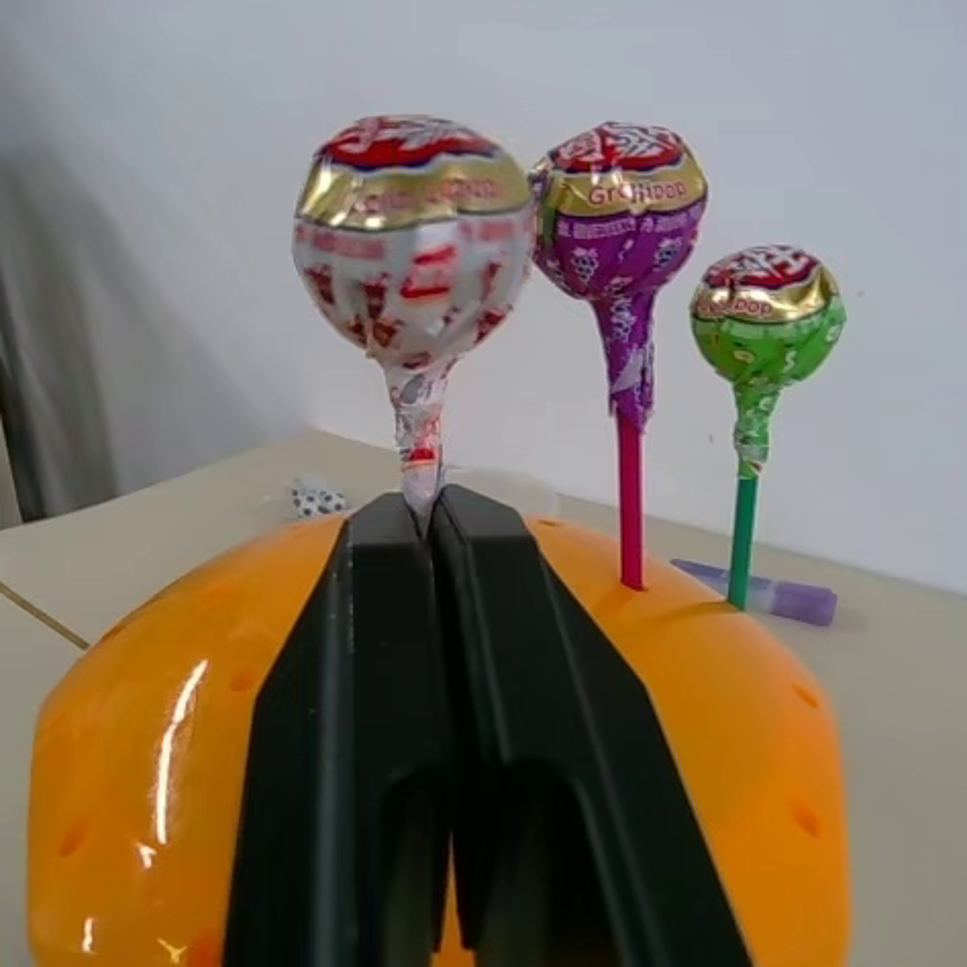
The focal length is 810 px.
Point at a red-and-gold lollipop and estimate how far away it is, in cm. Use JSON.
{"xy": [413, 243], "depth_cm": 8.6}
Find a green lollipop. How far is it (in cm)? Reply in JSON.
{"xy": [766, 304], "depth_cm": 20.1}
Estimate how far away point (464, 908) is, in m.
0.068
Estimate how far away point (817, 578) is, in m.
0.510
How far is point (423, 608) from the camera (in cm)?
7.0
